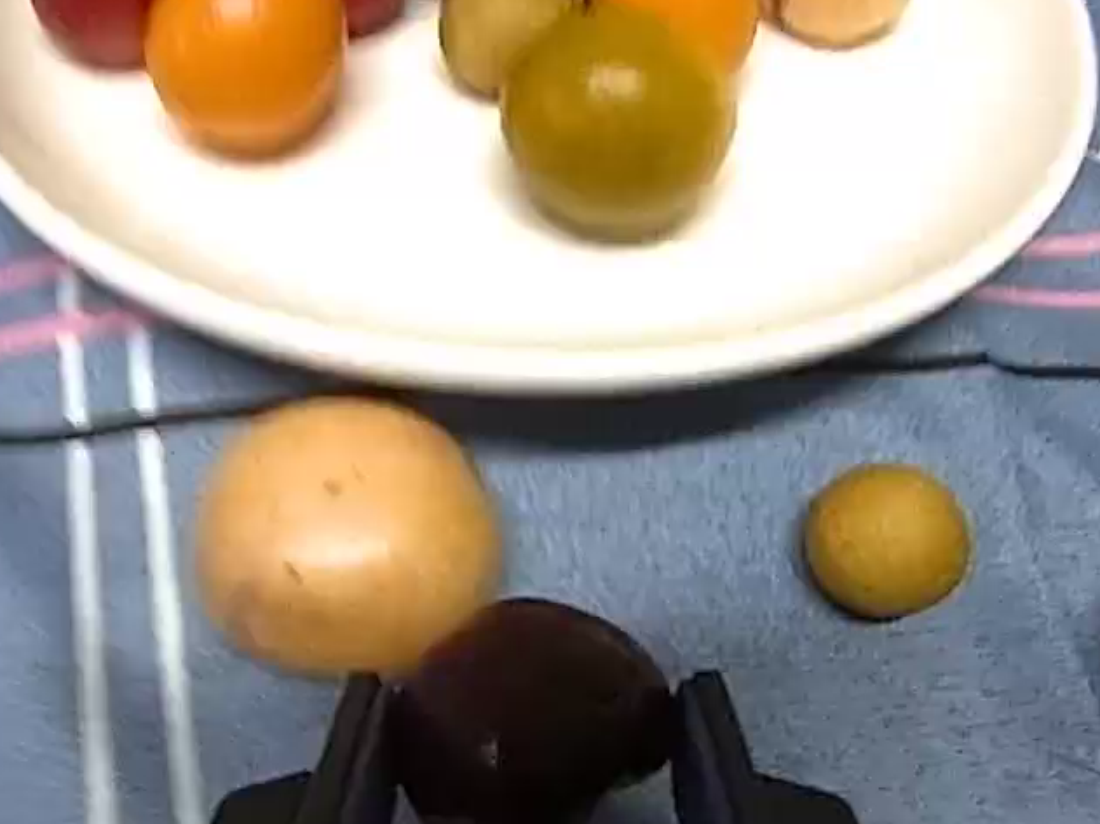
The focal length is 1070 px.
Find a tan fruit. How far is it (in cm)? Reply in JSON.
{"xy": [344, 533], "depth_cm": 14.3}
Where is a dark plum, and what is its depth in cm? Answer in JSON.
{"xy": [532, 716], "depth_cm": 11.0}
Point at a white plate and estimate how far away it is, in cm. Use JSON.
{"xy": [968, 229], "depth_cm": 17.7}
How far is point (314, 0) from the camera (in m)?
0.18
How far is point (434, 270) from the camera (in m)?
0.19
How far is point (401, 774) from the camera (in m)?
0.11
